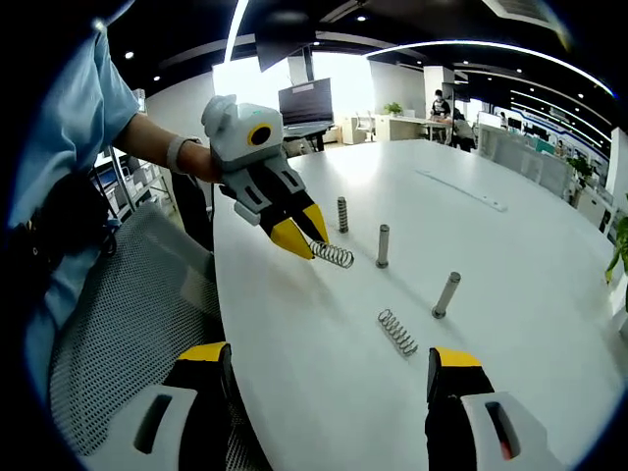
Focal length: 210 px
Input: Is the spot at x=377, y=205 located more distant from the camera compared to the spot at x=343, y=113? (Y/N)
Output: N
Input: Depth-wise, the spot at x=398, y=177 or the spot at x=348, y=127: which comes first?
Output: The spot at x=398, y=177
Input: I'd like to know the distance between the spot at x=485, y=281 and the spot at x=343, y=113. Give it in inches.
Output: 174.0in
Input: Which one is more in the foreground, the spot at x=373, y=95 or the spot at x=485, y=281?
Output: The spot at x=485, y=281
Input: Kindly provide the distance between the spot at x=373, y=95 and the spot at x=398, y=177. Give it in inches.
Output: 169.0in
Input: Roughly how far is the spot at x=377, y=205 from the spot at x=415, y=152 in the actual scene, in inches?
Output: 22.4in
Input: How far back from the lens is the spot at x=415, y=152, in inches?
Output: 30.0in
